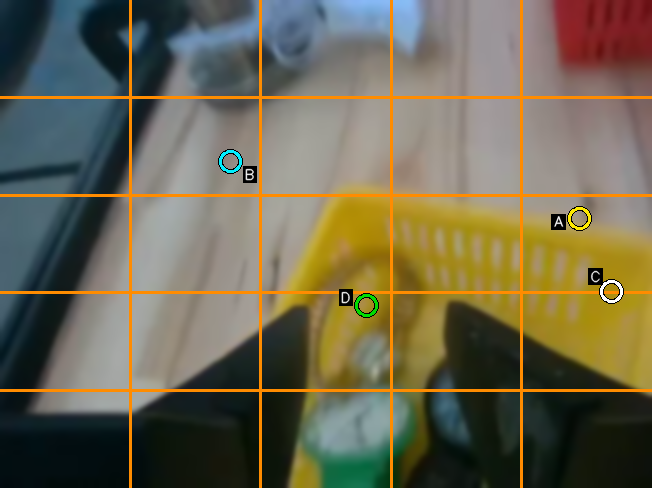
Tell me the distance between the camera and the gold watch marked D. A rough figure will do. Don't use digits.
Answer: One hundred ninety-three millimetres.
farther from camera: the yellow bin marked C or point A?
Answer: Point A.
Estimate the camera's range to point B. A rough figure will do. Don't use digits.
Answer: Two hundred ninety-five millimetres.
